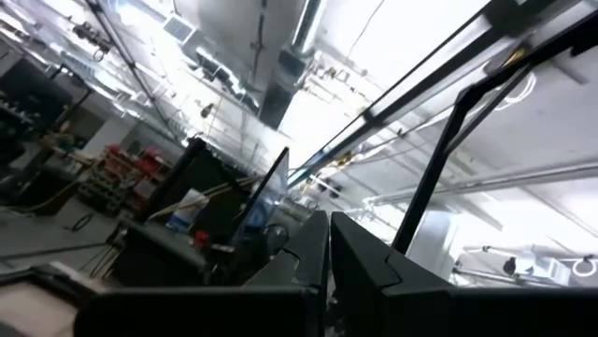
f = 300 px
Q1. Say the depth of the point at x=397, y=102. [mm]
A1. 2031 millimeters

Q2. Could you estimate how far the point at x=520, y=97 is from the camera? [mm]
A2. 2047 millimeters

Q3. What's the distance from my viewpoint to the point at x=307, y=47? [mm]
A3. 2690 millimeters

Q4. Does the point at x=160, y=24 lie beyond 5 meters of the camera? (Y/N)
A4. N

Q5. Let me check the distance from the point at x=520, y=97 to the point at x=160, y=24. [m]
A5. 3.624 meters

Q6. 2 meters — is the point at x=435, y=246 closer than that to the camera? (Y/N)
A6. N

